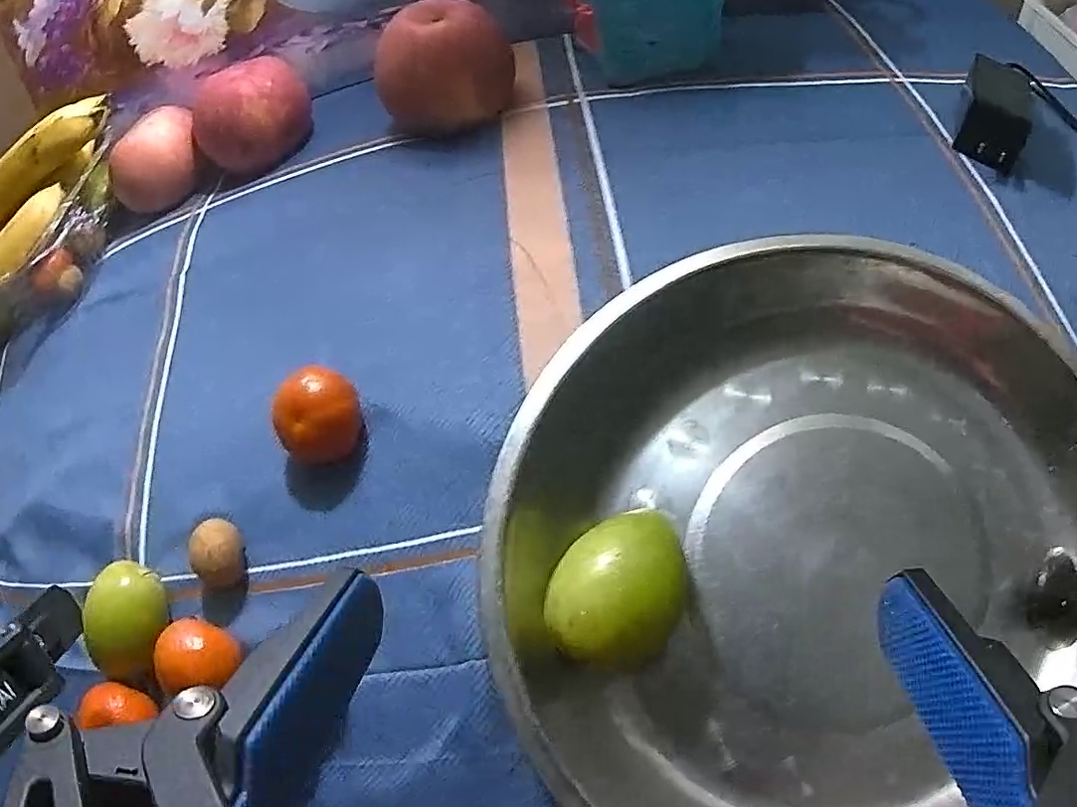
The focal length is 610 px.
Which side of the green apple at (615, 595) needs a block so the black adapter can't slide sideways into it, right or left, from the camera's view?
Right
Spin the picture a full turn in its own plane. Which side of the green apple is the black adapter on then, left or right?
Right
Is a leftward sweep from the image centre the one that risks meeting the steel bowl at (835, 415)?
No
